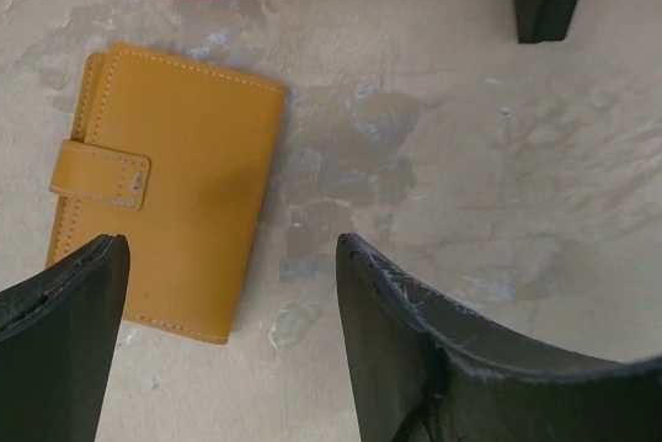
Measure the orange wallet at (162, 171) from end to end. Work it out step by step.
Actual size ≈ 10.1 cm
Edges: (126, 316), (190, 60)
Size in pixels = √((190 - 126)² + (316 - 60)²) = 264 px
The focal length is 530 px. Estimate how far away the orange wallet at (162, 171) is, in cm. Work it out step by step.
Depth = focal length · actual size / size in pixels = 530 · 10.1 / 264 = 20.3 cm
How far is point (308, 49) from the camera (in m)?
0.22
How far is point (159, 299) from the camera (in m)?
0.20
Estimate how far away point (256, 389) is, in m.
0.21
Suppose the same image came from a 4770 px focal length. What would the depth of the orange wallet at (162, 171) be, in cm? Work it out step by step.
Depth = focal length · actual size / size in pixels = 4770 · 10.1 / 264 = 182.5 cm
